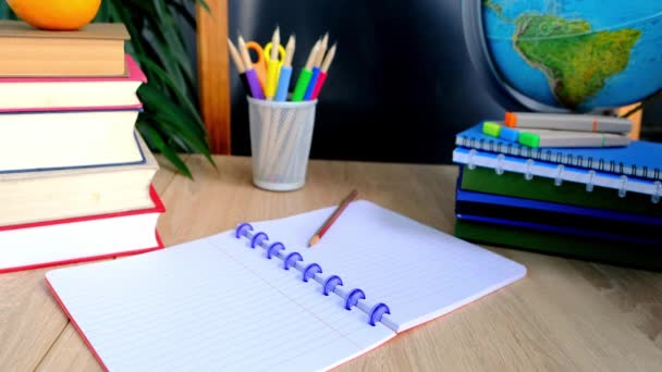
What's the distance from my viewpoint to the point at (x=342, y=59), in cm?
111.3cm.
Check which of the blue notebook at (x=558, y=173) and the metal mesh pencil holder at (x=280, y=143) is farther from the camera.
The metal mesh pencil holder.
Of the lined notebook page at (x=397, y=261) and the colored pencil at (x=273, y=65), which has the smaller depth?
The lined notebook page.
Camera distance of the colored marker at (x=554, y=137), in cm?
86.1cm.
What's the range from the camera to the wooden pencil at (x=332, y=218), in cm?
90.3cm.
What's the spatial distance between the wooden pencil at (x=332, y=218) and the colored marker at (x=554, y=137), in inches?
8.5in.
